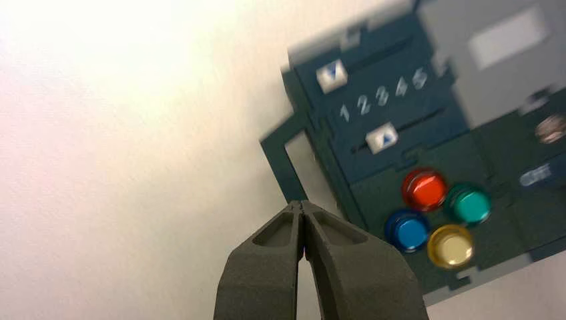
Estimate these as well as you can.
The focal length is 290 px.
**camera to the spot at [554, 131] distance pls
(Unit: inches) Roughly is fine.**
around 8 inches

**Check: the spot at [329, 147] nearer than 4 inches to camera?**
no

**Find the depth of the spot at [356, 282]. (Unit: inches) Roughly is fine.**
around 3 inches

